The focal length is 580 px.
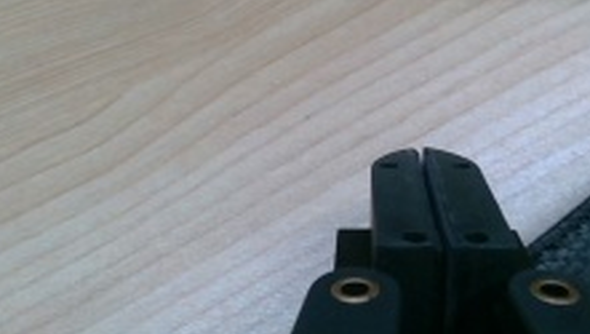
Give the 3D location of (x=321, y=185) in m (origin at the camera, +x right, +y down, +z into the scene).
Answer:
(0.006, 0.004, 0.130)

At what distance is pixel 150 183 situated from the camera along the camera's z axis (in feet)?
0.46

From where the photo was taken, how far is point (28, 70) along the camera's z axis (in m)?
0.17

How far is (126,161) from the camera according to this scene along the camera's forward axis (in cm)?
14.4

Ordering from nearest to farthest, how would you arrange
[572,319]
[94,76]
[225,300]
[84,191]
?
[572,319] < [225,300] < [84,191] < [94,76]

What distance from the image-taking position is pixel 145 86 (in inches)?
6.16

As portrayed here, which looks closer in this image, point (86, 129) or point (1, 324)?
point (1, 324)

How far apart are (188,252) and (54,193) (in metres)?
0.04

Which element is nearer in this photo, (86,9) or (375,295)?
(375,295)

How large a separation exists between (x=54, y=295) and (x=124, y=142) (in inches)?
1.54

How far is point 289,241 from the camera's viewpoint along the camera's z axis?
0.12 metres

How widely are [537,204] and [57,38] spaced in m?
0.14

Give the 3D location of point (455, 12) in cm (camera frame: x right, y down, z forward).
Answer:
(4.3, -4.2, 15.1)

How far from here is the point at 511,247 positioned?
0.07m

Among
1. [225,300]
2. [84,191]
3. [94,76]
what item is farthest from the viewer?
[94,76]

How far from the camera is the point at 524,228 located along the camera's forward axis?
10.4cm

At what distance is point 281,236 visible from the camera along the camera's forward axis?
0.12 metres

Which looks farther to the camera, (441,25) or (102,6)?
(102,6)

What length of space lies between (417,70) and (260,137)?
4.2 cm

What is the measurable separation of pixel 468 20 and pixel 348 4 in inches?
1.31

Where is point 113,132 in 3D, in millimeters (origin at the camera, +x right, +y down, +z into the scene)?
(-44, -9, 149)

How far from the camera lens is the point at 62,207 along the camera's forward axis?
140 millimetres
